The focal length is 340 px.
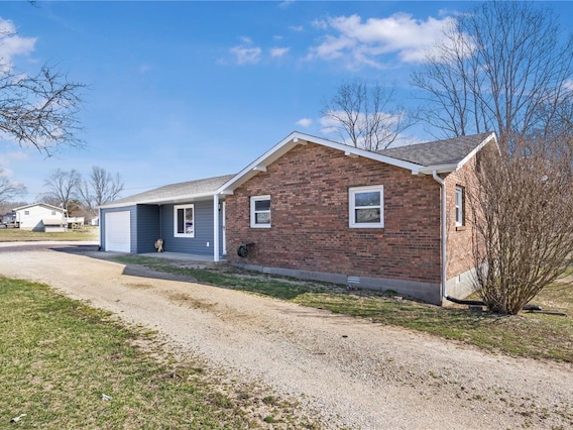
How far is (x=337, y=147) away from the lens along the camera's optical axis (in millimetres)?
9831

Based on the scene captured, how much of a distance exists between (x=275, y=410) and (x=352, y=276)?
663 cm

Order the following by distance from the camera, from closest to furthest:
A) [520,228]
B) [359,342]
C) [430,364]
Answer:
[430,364] < [359,342] < [520,228]

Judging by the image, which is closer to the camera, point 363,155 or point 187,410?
point 187,410

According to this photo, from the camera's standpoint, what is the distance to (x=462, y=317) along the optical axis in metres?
6.59

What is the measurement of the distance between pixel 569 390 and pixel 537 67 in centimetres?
2646

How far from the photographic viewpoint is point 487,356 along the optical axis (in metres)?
4.61

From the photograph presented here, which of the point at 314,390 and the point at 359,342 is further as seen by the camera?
the point at 359,342

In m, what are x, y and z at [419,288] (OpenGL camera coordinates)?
(3.29, -1.81, -8.42)

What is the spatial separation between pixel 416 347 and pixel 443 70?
87.7 feet

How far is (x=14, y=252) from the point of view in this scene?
1853 cm

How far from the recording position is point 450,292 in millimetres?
8596

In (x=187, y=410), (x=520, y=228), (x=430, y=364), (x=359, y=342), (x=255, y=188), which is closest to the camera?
(x=187, y=410)

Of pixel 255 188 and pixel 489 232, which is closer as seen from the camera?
pixel 489 232

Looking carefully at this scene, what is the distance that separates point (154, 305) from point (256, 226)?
5.39 meters

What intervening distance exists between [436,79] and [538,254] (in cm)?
2364

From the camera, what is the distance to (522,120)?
2289 cm

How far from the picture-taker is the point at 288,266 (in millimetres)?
11094

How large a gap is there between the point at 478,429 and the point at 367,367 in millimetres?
1402

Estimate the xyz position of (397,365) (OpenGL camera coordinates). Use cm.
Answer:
(140, -189, -425)

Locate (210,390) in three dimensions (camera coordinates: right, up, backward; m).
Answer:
(-0.81, -1.85, -3.60)

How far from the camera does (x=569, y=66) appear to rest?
21.3 metres

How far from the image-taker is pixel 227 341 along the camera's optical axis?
510cm
